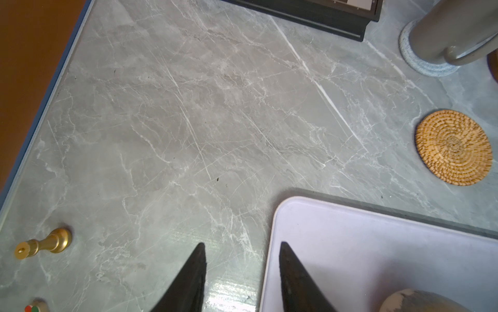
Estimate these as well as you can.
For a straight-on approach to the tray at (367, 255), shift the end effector 16.5cm right and 13.0cm down.
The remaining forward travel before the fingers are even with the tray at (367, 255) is 8.8cm.
